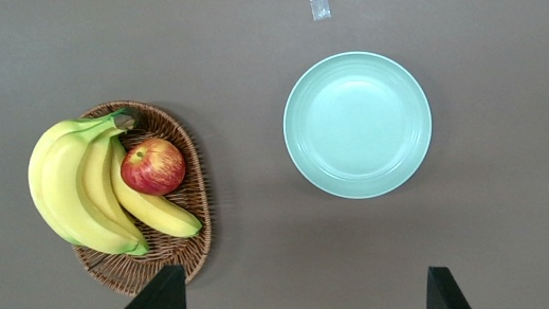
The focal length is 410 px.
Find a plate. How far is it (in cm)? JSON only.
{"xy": [357, 117], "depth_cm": 56.7}
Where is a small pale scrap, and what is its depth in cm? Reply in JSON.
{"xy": [319, 3], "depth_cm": 56.0}
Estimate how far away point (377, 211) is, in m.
0.584
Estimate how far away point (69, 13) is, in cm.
58.0
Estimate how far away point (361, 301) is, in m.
0.598
